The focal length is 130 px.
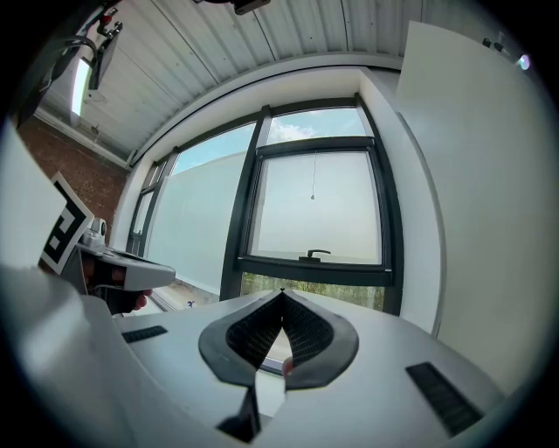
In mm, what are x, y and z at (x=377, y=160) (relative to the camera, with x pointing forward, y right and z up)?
(661, 590, 395)

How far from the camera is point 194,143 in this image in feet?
4.919

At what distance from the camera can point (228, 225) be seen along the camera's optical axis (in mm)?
925

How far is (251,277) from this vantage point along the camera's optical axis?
82.2 cm

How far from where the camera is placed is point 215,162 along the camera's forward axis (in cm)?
118.5

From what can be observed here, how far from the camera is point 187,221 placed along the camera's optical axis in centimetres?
111.3

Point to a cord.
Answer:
(314,179)

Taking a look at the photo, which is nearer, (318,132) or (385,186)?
(385,186)

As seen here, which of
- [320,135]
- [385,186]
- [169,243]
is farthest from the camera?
[169,243]

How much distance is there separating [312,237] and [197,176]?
1318 millimetres

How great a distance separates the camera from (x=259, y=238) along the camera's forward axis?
2.769 ft

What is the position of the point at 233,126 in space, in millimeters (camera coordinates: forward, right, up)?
(1268, -555, 1132)

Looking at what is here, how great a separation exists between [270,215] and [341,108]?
1.263m

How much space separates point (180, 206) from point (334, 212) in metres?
1.486

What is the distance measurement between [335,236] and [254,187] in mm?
611

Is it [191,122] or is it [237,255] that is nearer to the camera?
[237,255]

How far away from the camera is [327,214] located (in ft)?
2.481

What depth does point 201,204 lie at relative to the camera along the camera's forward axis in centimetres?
109.3
